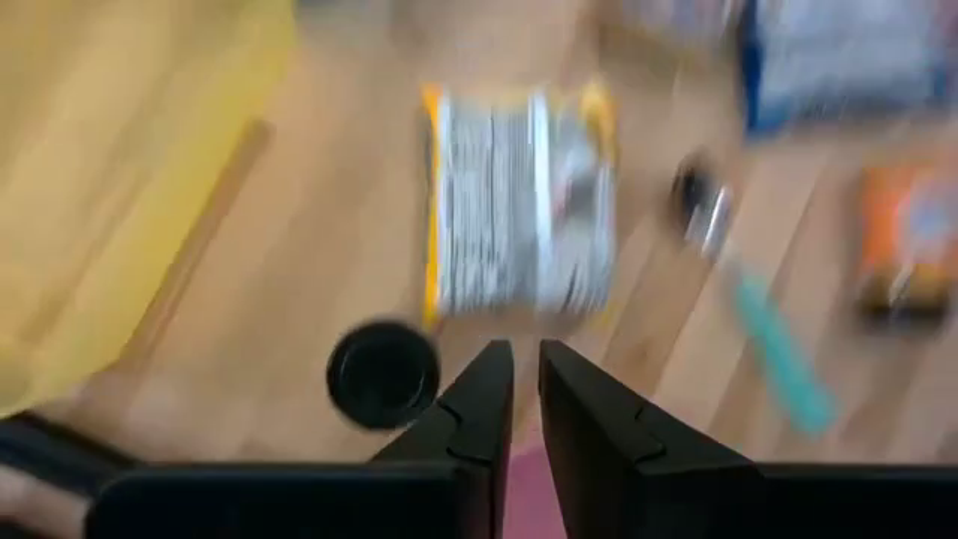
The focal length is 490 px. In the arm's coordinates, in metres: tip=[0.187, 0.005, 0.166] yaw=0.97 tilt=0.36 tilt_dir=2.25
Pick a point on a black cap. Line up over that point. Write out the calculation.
Black cap: pixel (386, 391)
Going straight down, the gripper lands at: (474, 308)
Gap right in the image ≈ -0.040 m
Gap up in the image ≈ -0.027 m
Image right, in the arm's axes = (cos(yaw), sin(yaw)) = (cos(0.97), sin(0.97)) = (0.565, 0.825)
Image up, in the arm's axes = (-sin(yaw), cos(yaw)) = (-0.825, 0.565)
Move = gap right * image right + gap up * image up = -0.040 * (0.565, 0.825) + (-0.027) * (-0.825, 0.565) = (0.000, -0.048) m
New position = tip + move = (0.187, 0.005) + (0.000, -0.048) = (0.187, -0.043) m
Distance to move = sqrt(0.000^2 + (-0.048)^2) = 0.048 m
Lined up already (within 0.02 m)? 0.048 >= 0.02, so no
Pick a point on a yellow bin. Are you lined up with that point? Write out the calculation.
Yellow bin: pixel (138, 77)
Going straight down, the gripper lands at: (474, 308)
Gap right in the image ≈ -0.190 m
Gap up in the image ≈ 0.132 m
Image right, in the arm's axes = (cos(yaw), sin(yaw)) = (cos(0.97), sin(0.97)) = (0.565, 0.825)
Image up, in the arm's axes = (-sin(yaw), cos(yaw)) = (-0.825, 0.565)
Move = gap right * image right + gap up * image up = -0.190 * (0.565, 0.825) + 0.132 * (-0.825, 0.565) = (-0.216, -0.082) m
New position = tip + move = (0.187, 0.005) + (-0.216, -0.082) = (-0.029, -0.077) m
Distance to move = sqrt((-0.216)^2 + (-0.082)^2) = 0.231 m
Lined up (within 0.02 m)? 0.231 >= 0.02, so no
